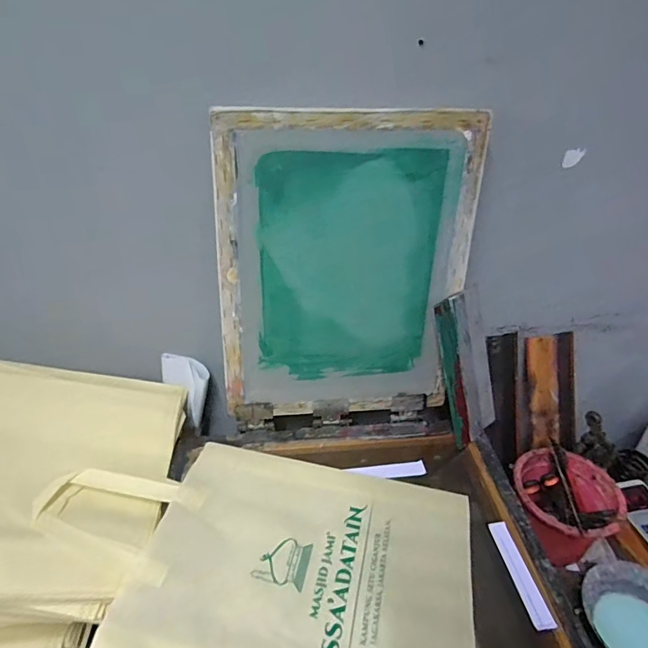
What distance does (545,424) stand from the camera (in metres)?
0.803

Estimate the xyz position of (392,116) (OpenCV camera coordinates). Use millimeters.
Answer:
(87, -264, 563)

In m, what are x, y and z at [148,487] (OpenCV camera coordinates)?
(-0.251, 0.234, 0.633)

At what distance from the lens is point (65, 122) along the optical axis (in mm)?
697

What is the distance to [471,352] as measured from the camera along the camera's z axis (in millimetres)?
683

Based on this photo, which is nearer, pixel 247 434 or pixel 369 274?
pixel 369 274

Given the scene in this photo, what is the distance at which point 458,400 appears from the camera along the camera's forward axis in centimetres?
68.6

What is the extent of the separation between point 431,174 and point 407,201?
4.6cm

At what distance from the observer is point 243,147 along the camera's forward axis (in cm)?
55.7

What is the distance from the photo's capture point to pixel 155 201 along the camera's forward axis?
0.778m

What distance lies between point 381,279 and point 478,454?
31.2cm

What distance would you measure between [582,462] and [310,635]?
0.510m

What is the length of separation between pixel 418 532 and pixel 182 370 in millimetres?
455

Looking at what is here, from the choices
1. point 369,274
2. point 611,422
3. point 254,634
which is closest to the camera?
point 254,634

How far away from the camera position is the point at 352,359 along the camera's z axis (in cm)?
70.2

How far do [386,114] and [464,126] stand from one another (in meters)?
0.102

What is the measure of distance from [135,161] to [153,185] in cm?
4.6

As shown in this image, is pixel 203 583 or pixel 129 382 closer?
pixel 203 583

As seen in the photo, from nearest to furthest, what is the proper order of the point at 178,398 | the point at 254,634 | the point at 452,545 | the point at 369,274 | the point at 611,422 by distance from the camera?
the point at 254,634
the point at 452,545
the point at 369,274
the point at 178,398
the point at 611,422

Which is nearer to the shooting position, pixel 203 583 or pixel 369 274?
pixel 203 583

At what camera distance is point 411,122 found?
559mm

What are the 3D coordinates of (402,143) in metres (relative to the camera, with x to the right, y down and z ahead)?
(0.102, -0.234, 0.575)

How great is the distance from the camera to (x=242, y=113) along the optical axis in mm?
540
